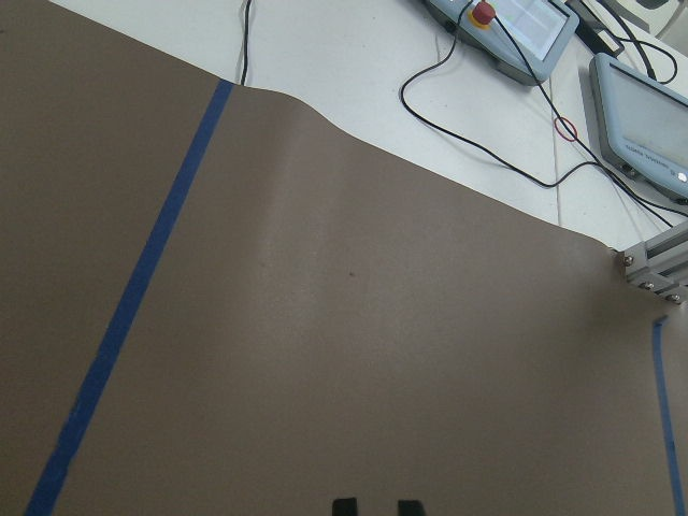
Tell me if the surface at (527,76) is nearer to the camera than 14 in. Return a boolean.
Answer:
False
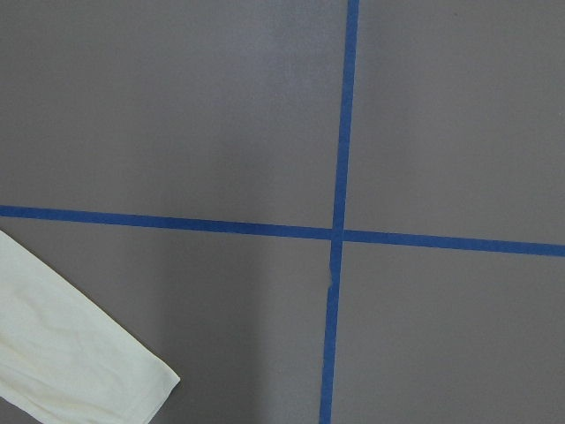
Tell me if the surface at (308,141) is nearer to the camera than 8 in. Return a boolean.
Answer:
False
